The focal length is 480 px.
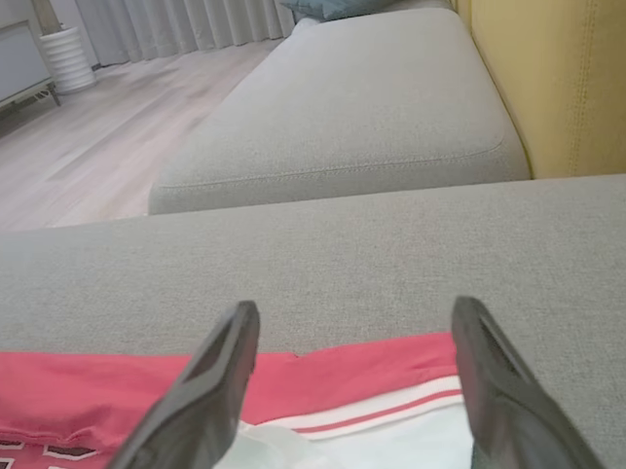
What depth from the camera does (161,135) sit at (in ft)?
7.094

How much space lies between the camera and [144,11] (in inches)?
152.03

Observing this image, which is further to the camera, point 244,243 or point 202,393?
point 244,243

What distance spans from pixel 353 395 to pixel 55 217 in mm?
1611

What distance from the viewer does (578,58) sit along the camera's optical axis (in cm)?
50.2

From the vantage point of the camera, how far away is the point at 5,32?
277.2cm

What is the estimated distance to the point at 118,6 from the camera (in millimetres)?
3876

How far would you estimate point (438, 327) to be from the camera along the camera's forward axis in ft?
0.941

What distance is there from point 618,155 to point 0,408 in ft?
1.996

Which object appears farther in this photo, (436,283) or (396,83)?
(396,83)

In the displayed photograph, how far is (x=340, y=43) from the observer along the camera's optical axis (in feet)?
3.997

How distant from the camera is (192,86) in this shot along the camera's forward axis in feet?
9.441

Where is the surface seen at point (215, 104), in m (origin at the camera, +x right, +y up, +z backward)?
(-0.472, 0.631, -2.447)

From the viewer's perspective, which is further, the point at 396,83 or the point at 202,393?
the point at 396,83

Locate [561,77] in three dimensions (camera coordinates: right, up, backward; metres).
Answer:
(0.279, 0.177, -0.533)

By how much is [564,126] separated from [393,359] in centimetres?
43.3

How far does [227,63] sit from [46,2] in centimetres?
121.4

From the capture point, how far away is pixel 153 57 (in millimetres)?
4028

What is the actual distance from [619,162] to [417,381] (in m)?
0.439

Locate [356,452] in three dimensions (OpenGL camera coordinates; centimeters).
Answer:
(2.0, -10.2, -21.4)

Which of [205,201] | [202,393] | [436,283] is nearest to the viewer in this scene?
[202,393]

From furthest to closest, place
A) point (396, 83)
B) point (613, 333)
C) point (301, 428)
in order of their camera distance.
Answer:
1. point (396, 83)
2. point (613, 333)
3. point (301, 428)

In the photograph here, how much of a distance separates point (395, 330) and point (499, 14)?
30.89 inches
